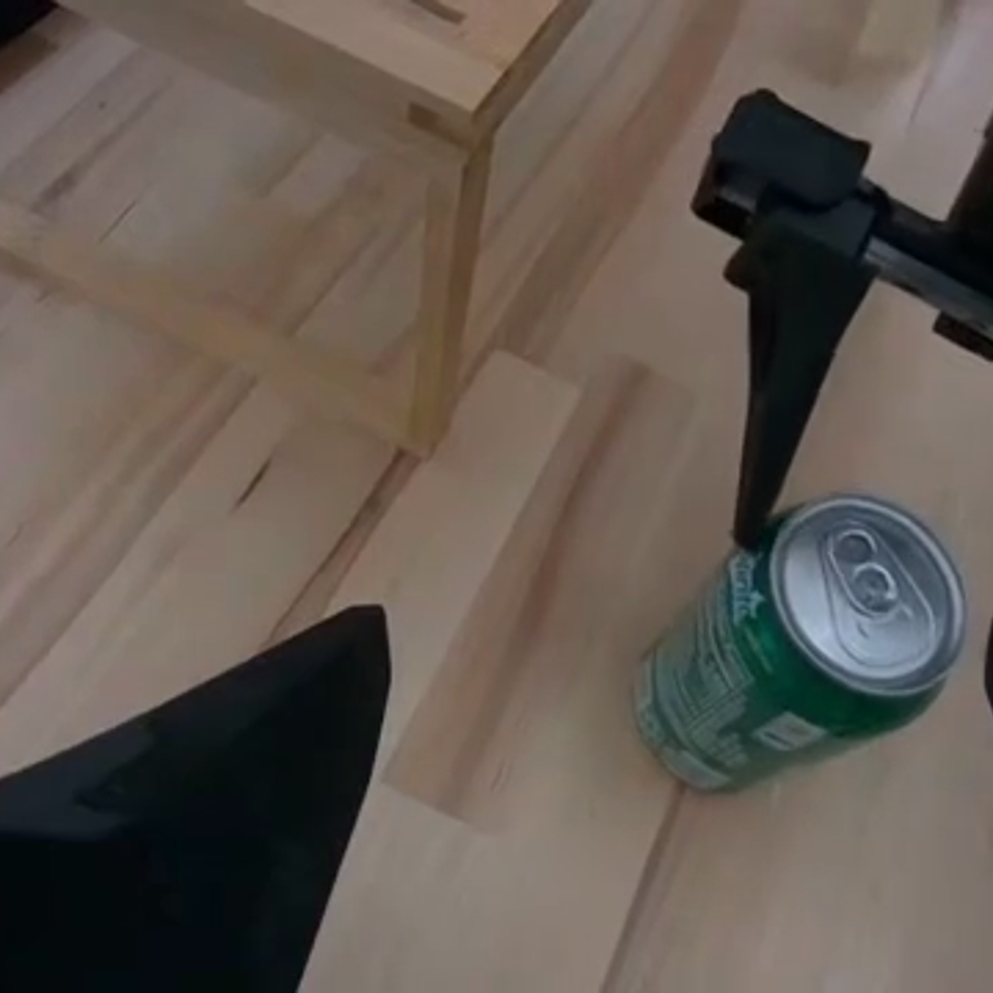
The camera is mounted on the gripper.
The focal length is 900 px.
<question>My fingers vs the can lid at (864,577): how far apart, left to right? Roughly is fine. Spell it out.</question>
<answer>Five centimetres right</answer>
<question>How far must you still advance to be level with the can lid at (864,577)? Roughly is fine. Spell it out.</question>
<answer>Eleven centimetres</answer>
